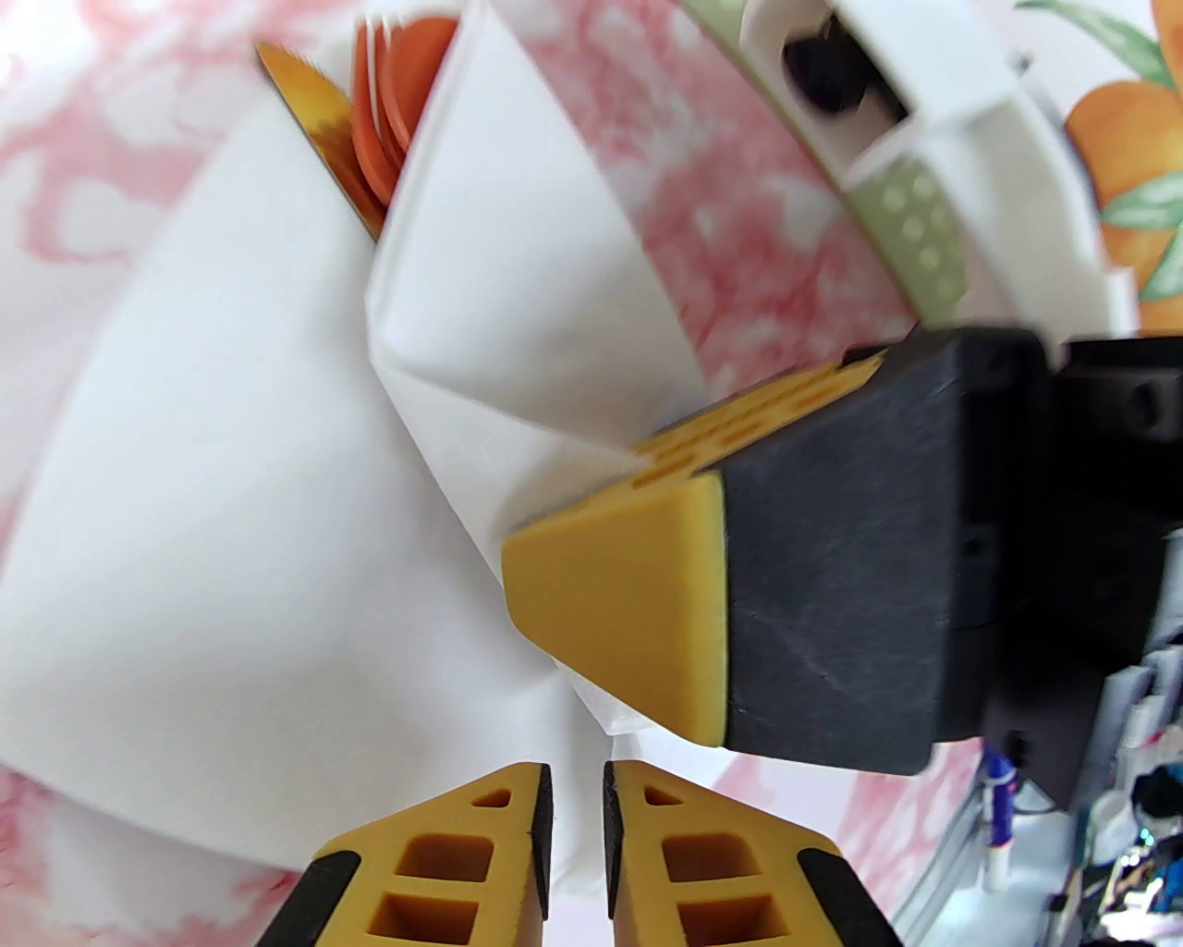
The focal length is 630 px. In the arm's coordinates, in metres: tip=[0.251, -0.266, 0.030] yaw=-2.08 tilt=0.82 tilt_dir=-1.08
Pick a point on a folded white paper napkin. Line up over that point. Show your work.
Folded white paper napkin: at (230, 519)
Where the gripper would land: (480, 734)
Error right in the picture: about -0.048 m
Error up in the picture: about 0.039 m
Picture right, in the arm's axes = (cos(yaw), sin(yaw)) = (cos(-2.08), sin(-2.08)) = (-0.487, -0.873)
Picture up, in the arm's axes = (-sin(yaw), cos(yaw)) = (0.873, -0.487)
Move = error right * picture right + error up * picture up = -0.048 * (-0.487, -0.873) + 0.039 * (0.873, -0.487) = (0.057, 0.023) m
New position = tip + move = (0.251, -0.266) + (0.057, 0.023) = (0.308, -0.243) m
Distance to move = sqrt(0.057^2 + 0.023^2) = 0.061 m
Lined up before moving (within 0.02 m)? 0.061 >= 0.02, so no
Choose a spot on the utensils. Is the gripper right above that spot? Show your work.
Utensils: at (387, 121)
Where the gripper would land: (480, 734)
Error right in the picture: about -0.030 m
Error up in the picture: about 0.124 m
Picture right, in the arm's axes = (cos(yaw), sin(yaw)) = (cos(-2.08), sin(-2.08)) = (-0.487, -0.873)
Picture up, in the arm's axes = (-sin(yaw), cos(yaw)) = (0.873, -0.487)
Move = error right * picture right + error up * picture up = -0.030 * (-0.487, -0.873) + 0.124 * (0.873, -0.487) = (0.123, -0.034) m
New position = tip + move = (0.251, -0.266) + (0.123, -0.034) = (0.374, -0.300) m
Distance to move = sqrt(0.123^2 + (-0.034)^2) = 0.128 m
Lined up (within 0.02 m)? 0.128 >= 0.02, so no
